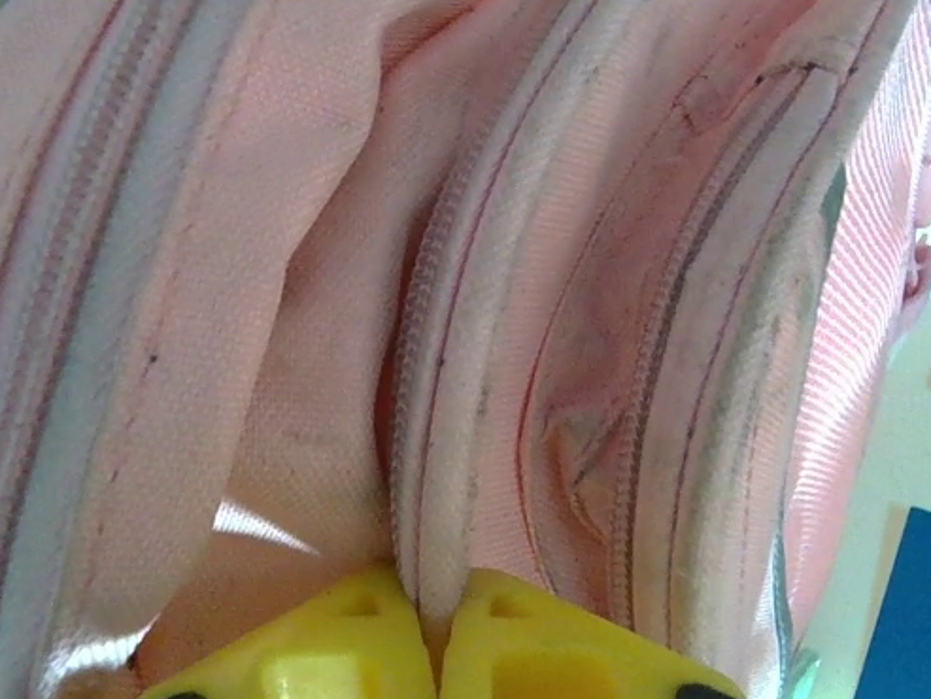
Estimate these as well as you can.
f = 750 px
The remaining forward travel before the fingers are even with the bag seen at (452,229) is 12 mm.
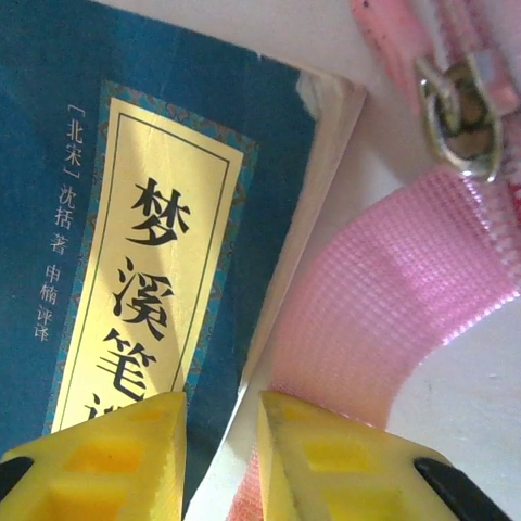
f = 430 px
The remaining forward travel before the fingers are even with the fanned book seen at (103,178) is 14 mm.
